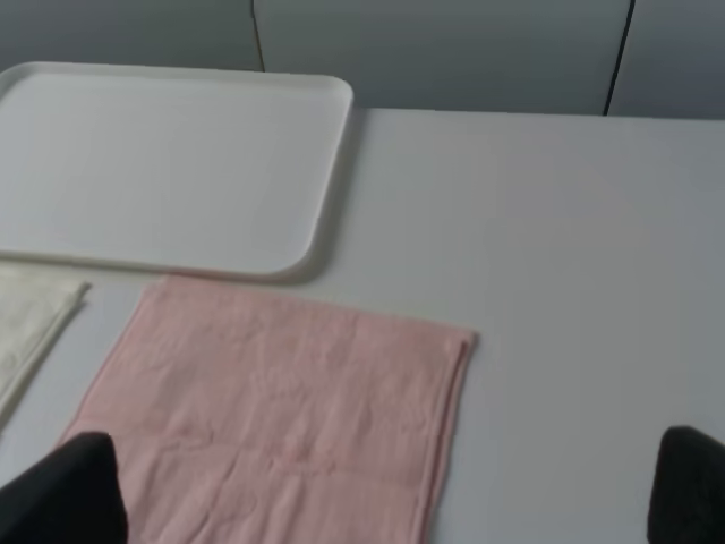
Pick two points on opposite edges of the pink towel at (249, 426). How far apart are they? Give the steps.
Real size ≈ 24.1 cm
Endpoints: (86, 396), (445, 463)
Size in pixels = √((445 − 86)² + (463 − 396)²) = 365 px
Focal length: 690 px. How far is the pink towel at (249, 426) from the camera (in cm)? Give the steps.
Distance from the camera = focal length × real size / size in pixels = 690 × 24.1 / 365 = 45.6 cm
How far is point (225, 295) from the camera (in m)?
0.516
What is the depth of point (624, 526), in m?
0.407
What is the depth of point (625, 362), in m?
0.475
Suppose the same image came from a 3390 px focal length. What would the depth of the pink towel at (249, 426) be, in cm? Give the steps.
Distance from the camera = focal length × real size / size in pixels = 3390 × 24.1 / 365 = 223.8 cm
